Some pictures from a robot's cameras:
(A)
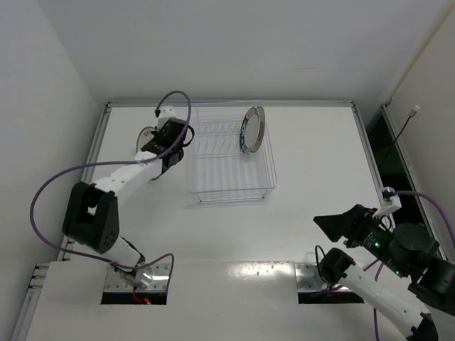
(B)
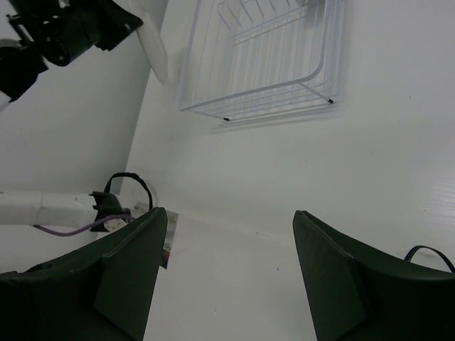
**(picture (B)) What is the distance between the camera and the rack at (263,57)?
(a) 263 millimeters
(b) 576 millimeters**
b

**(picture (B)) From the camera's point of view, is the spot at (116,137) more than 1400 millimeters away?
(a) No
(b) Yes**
a

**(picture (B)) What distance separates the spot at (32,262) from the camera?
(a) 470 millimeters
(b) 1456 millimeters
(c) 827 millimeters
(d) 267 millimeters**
c

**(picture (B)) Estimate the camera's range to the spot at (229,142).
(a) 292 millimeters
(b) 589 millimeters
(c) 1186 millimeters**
b

